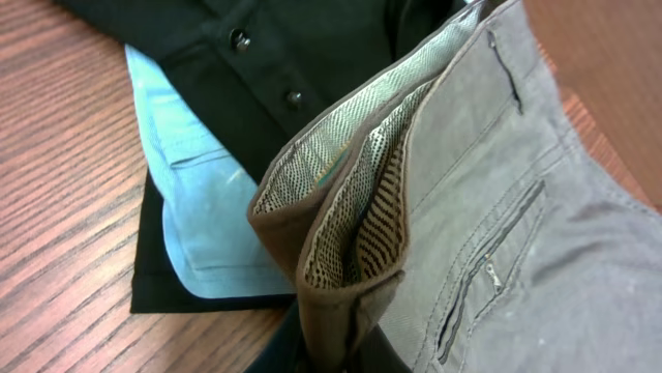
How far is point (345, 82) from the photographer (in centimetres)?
19.1

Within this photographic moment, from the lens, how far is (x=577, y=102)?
0.307m

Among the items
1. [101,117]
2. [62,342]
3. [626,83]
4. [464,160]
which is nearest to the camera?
[62,342]

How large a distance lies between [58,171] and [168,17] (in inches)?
3.66

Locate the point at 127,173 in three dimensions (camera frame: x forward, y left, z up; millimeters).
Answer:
(174, 105, 6)

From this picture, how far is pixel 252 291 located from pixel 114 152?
10.3 cm

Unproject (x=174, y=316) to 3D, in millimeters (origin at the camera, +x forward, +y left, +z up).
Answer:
(169, 78, -67)

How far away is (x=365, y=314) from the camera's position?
6.6cm

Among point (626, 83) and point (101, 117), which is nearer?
point (101, 117)

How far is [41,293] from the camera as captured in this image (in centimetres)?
15.3

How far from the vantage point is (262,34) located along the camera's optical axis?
169mm

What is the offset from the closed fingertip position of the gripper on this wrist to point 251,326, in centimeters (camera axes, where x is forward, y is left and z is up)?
(8.6, 4.1, -4.2)

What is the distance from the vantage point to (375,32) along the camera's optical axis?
20.3 centimetres

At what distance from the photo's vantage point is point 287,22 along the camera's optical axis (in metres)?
0.175

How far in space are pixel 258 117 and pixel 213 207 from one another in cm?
5.2

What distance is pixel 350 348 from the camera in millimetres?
63

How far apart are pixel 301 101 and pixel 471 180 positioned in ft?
0.424

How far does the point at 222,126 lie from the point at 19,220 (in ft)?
0.338

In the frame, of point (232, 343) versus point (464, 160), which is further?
point (464, 160)

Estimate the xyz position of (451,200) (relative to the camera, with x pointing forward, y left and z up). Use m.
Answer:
(0.223, -0.082, -0.010)

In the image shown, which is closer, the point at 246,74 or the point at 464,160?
the point at 246,74

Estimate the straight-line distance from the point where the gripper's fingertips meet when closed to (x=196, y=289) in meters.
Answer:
0.102

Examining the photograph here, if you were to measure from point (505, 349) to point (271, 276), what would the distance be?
0.535 feet

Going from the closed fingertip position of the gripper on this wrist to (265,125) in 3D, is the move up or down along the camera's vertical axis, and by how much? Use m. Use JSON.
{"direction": "up", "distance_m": 0.066}

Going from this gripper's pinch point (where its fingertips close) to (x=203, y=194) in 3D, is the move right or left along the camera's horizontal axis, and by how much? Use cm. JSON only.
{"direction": "left", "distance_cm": 6.3}

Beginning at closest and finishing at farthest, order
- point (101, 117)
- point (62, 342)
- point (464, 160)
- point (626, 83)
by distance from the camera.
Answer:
point (62, 342)
point (101, 117)
point (464, 160)
point (626, 83)

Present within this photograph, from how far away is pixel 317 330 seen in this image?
66 millimetres
